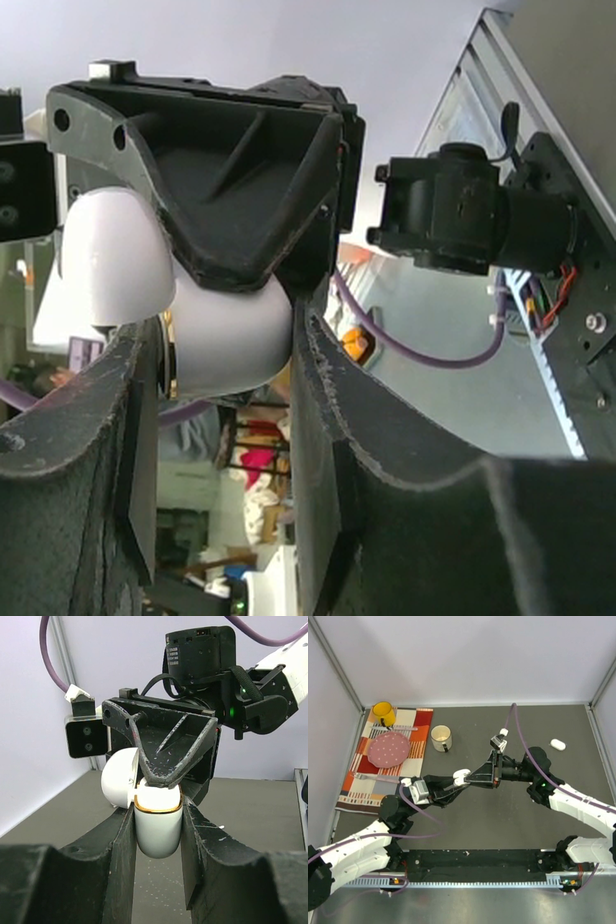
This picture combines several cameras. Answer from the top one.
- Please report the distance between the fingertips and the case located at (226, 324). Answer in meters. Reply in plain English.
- Around 0.019 m to the case located at (226, 324).
